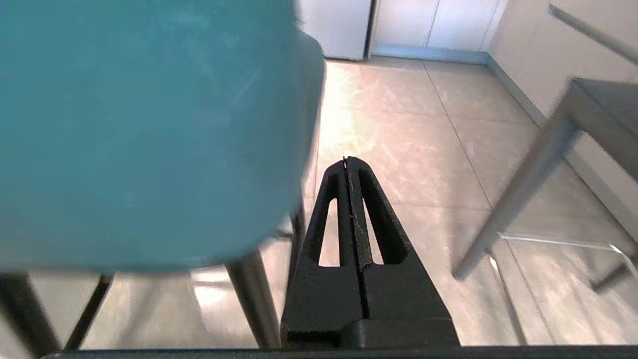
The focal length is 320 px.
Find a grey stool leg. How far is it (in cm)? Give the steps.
Pixel: (246, 272)
Endpoints: (242, 307), (271, 297)
Span in the image = sqrt((271 - 242)^2 + (307 - 297)^2) = 31 px
Real span ≈ 3.8 cm
Depth = focal length * real span / span in the image = 320 * 3.8 / 31 = 39.2 cm
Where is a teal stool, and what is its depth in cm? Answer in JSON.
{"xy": [173, 112], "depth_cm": 15.3}
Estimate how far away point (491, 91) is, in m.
1.79
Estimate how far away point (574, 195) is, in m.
1.21
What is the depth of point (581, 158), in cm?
126.0
